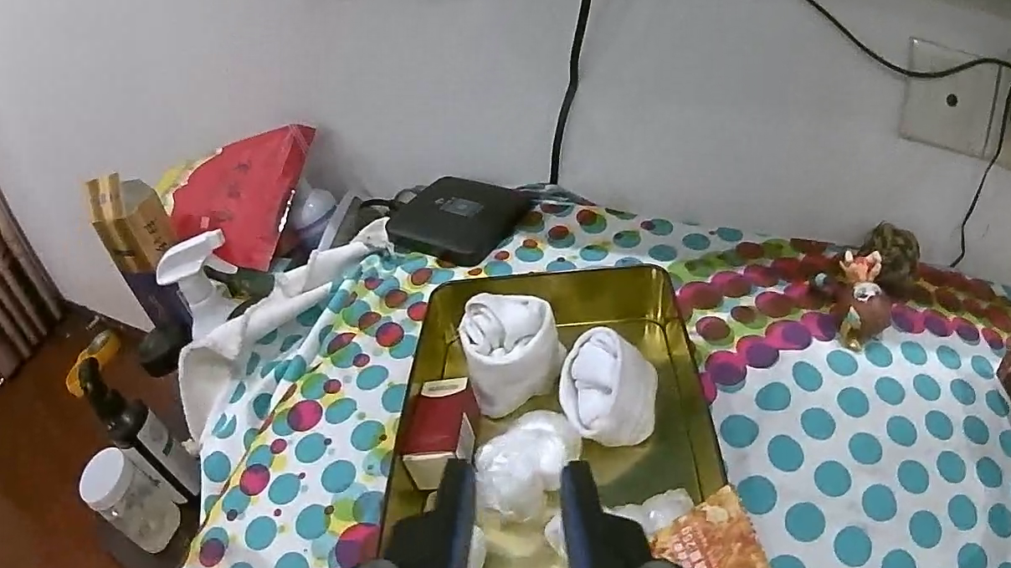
Camera directions only: what left/right, up/down and forward/back move takes the gold tin at pixel (675, 332) to the black box at pixel (458, 215)? Use mm. No need to be exact. Count right and down and forward as positive. Return JSON.

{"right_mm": -146, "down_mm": -108, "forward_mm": 164}

Someone wants to drag the red box at pixel (435, 428) to the gold tin at pixel (675, 332). Do they drag it right or left in the picture? Return JSON.

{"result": "right"}

Is the black box at pixel (458, 215) to the right of the spray bottle at pixel (188, 269) or to the left of it, in the image? Return JSON.

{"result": "right"}

For the spray bottle at pixel (188, 269) to reach the red box at pixel (435, 428), which depth direction relative to the camera is needed: farther or closer? Return JSON.

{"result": "closer"}

